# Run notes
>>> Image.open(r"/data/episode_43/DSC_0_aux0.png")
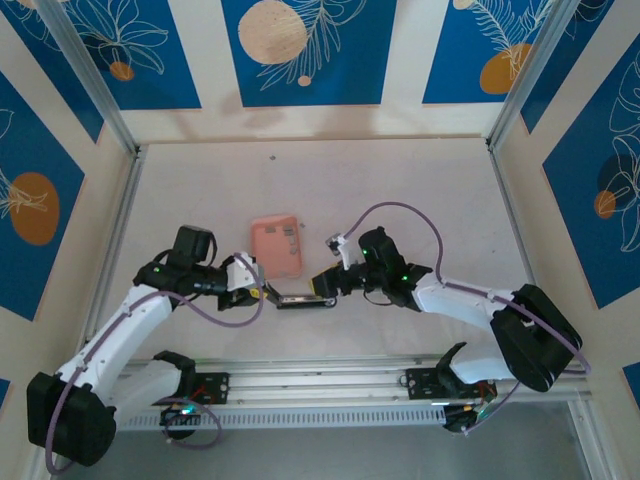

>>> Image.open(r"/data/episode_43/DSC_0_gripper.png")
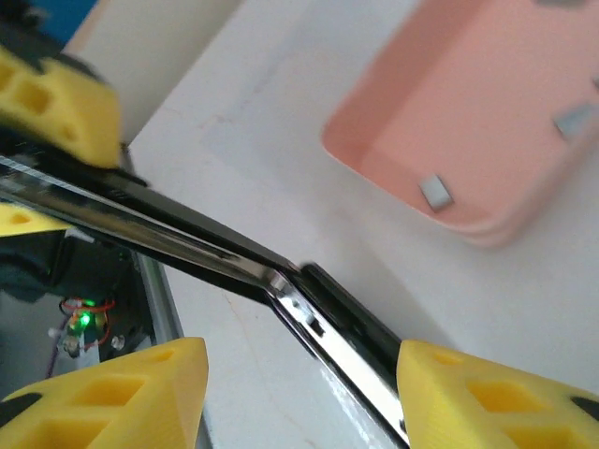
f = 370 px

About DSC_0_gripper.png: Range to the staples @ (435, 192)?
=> 216 mm
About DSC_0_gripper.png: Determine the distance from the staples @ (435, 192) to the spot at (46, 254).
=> 324 mm
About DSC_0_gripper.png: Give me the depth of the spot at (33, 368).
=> 446 mm
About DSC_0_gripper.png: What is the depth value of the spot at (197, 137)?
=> 439 mm
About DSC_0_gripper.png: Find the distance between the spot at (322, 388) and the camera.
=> 216 mm
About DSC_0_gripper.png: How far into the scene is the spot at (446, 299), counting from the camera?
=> 193 mm
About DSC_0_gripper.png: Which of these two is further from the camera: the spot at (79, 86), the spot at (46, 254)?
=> The spot at (46, 254)
